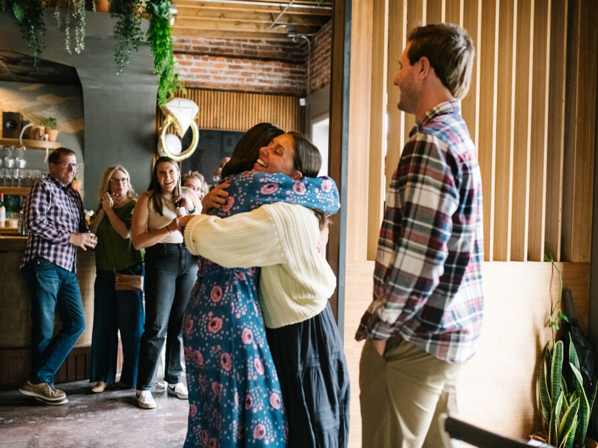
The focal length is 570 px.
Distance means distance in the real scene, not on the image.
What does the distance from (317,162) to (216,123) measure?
681 cm

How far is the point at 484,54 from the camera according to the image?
10.2 feet

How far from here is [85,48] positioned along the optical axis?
659 cm

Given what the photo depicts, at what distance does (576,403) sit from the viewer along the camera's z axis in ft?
9.72

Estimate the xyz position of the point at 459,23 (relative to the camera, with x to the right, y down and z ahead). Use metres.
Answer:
(0.85, -1.06, 3.00)

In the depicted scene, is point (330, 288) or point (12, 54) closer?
point (330, 288)

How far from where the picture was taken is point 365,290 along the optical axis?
281cm

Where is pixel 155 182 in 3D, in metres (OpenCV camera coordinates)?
(-0.98, -0.28, 3.89)

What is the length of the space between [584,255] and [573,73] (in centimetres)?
104

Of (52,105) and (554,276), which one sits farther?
(52,105)

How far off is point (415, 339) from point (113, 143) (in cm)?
648

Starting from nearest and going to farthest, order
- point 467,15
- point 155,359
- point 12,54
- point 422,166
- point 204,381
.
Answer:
1. point 422,166
2. point 204,381
3. point 467,15
4. point 155,359
5. point 12,54

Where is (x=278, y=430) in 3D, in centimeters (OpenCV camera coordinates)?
(-7, 69, 190)

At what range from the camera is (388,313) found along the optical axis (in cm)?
140

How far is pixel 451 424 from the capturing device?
114 centimetres

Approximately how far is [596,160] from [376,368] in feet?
7.74

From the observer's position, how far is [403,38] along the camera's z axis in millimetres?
2933

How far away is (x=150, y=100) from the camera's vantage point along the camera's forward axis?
7.29 m

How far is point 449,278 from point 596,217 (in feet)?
7.18

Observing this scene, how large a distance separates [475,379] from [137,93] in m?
5.68

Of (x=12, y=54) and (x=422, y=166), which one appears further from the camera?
(x=12, y=54)

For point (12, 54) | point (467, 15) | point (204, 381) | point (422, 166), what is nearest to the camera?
point (422, 166)

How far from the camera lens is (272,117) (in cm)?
879
